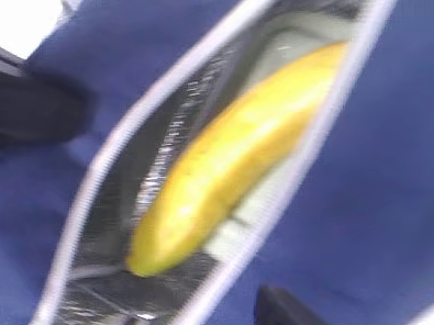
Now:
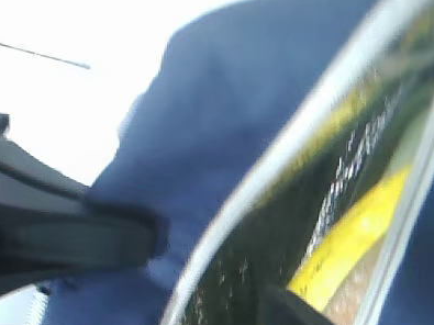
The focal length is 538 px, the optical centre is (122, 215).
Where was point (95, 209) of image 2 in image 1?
[35, 78]
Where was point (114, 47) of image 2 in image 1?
out of view
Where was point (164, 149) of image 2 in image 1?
[115, 22]
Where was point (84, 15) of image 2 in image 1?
out of view
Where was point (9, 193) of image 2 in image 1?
out of view
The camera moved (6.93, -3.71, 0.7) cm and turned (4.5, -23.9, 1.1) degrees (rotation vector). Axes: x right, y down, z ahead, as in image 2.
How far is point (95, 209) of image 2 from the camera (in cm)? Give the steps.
Same point in image 1: (35, 78)
Lens distortion: small
With the camera's turn undone = (35, 78) rotated by (-4.5, 23.9, -1.1) degrees = (261, 120)
Shift in x = 261 − 95 = 166 px
Pixels from centre = 261 − 122 = 139 px
Depth = (focal length × move right − pixels from centre × move ahead) ÷ shift = (538 × 6.93 − 139 × 0.7) ÷ 166 = (3728.34 − 97.3) ÷ 166 = 3631.04 ÷ 166 = 21.9 cm
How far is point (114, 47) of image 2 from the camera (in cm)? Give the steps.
Same point in image 1: out of view, so can't triangulate
Depth by eye ≈ 68.6 cm
